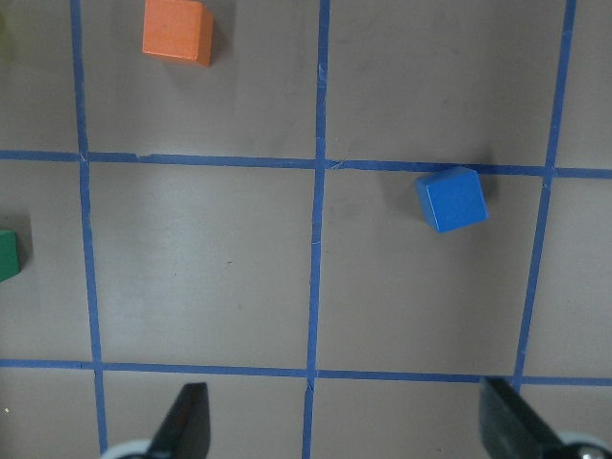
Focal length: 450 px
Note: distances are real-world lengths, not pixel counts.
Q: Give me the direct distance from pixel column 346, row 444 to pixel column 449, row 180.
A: 13.2 inches
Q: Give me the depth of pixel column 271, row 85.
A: 17.6 inches
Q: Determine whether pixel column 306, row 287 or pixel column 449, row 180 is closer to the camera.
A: pixel column 449, row 180
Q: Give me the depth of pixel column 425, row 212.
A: 17.9 inches
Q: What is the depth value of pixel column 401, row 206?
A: 18.5 inches
